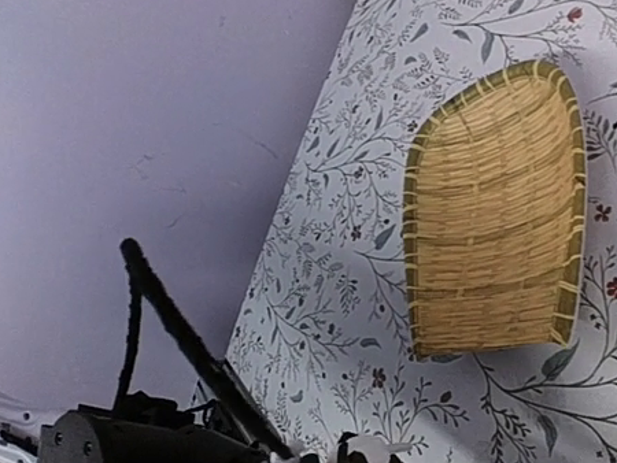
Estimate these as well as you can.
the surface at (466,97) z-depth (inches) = 13.9
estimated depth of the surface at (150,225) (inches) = 27.4
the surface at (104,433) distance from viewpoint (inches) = 6.9
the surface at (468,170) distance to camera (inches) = 14.2
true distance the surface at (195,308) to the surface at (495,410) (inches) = 22.3
